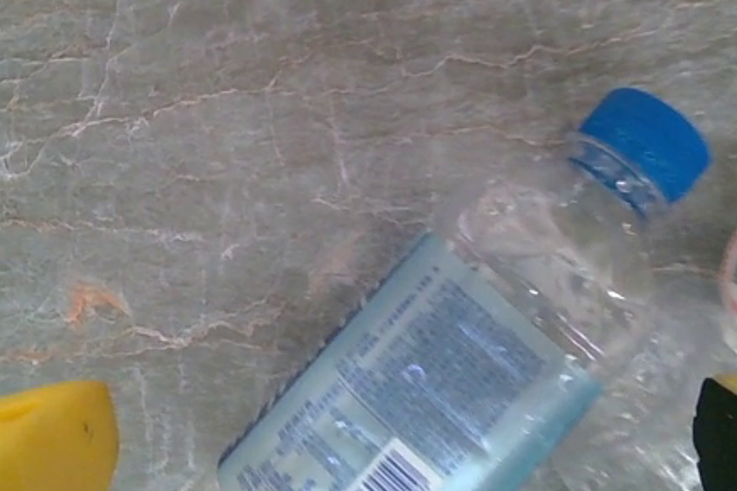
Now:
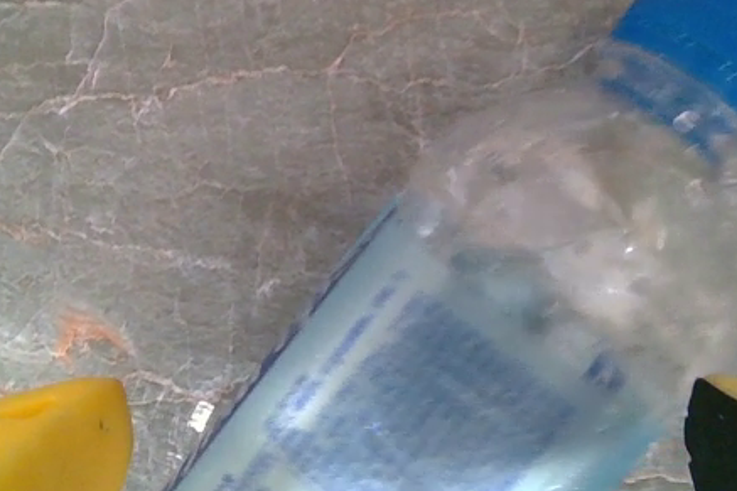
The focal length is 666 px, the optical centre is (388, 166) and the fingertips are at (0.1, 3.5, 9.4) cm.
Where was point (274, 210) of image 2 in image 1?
[232, 192]
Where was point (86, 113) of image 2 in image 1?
[93, 134]
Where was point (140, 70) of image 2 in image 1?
[132, 99]
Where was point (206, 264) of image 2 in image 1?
[183, 237]
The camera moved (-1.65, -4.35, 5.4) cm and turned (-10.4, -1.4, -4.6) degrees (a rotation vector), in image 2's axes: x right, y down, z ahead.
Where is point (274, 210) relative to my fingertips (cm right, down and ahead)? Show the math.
In image 1: (232, 192)
Lens distortion: small
Without the rotation = (232, 192) rotated by (10.4, 1.4, 4.6) degrees = (251, 59)
Shift in y = 59 − 210 = -151 px
Pixels from centre = 59 − 166 = -107 px
Depth = (focal length × move down − pixels from centre × move ahead) ÷ shift = (666 × (-4.35) − (-107) × 5.4) ÷ (-151) = (-2897.1 − (-577.8)) ÷ (-151) = -2319.3 ÷ (-151) = 15.4 cm
Right of the camera = (x − centre x) × depth ÷ focal length = (274 − 388) × 15.4 ÷ 666 = -2.6 cm
Down from the camera = (y − centre y) × depth ÷ focal length = (210 − 166) × 15.4 ÷ 666 = 1.0 cm
Offset = (right, down, depth) − fingertips = (-2.6, 1.0, 15.4) − (0.1, 3.5, 9.4) = (-2.7, -2.5, 6.0) cm
Would the fingertips close on that exact spot? no
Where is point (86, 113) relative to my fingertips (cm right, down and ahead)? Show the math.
In image 1: (93, 134)
Lens distortion: small
Without the rotation = (93, 134) rotated by (10.4, 1.4, 4.6) degrees = (113, -12)
Shift in y = -12 − 113 = -125 px
Pixels from centre = -12 − 166 = -178 px
Depth = (focal length × move down − pixels from centre × move ahead) ÷ shift = (666 × (-4.35) − (-178) × 5.4) ÷ (-125) = (-2897.1 − (-961.2)) ÷ (-125) = -1935.9 ÷ (-125) = 15.5 cm
Right of the camera = (x − centre x) × depth ÷ focal length = (86 − 388) × 15.5 ÷ 666 = -7.0 cm
Down from the camera = (y − centre y) × depth ÷ focal length = (113 − 166) × 15.5 ÷ 666 = -1.2 cm
Offset = (right, down, depth) − fingertips = (-7.0, -1.2, 15.5) − (0.1, 3.5, 9.4) = (-7.1, -4.7, 6.1) cm
Would the fingertips close on that exact spot? no
